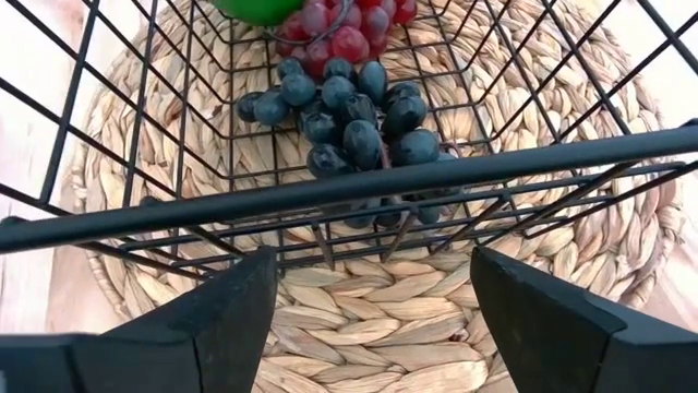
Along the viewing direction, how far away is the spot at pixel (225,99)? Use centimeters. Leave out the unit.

23.7

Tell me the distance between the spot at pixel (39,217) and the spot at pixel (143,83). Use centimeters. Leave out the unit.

11.8

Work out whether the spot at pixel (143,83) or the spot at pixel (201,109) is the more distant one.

spot at pixel (201,109)

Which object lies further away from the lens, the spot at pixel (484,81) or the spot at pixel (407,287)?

spot at pixel (484,81)

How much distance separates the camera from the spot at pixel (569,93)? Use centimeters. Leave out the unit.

23.1

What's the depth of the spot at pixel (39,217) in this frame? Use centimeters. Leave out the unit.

20.4

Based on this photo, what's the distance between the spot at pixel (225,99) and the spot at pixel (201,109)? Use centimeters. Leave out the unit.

1.7

